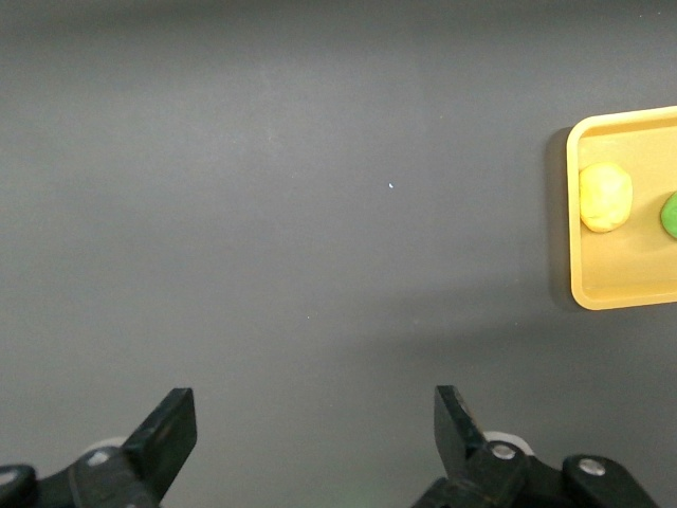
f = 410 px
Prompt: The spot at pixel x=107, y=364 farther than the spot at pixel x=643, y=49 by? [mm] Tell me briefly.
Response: Looks like 88 millimeters.

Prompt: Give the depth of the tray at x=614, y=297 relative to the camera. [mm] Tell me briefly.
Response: Maybe 571 millimeters.

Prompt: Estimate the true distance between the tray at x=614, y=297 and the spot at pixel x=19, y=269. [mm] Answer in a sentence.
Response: I'd say 870 millimeters.

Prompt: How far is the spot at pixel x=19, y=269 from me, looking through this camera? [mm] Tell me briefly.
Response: Depth: 612 millimeters.

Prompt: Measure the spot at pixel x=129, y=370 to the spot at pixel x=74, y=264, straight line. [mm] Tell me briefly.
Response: Close to 182 millimeters.

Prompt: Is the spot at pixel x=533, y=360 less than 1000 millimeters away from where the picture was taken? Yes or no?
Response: Yes.

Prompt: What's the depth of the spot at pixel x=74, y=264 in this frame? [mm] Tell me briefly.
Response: Depth: 609 millimeters.

